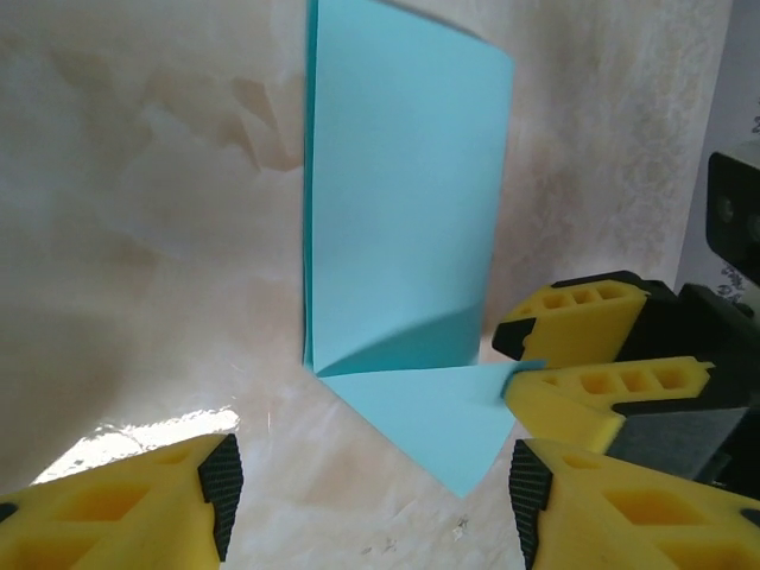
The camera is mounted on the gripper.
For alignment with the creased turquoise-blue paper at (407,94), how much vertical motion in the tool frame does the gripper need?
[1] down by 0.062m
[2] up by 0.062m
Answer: [2] up by 0.062m
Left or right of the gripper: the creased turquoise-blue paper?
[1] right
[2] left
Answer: [1] right
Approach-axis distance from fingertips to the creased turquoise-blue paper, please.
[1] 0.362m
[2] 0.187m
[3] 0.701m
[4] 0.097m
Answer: [4] 0.097m
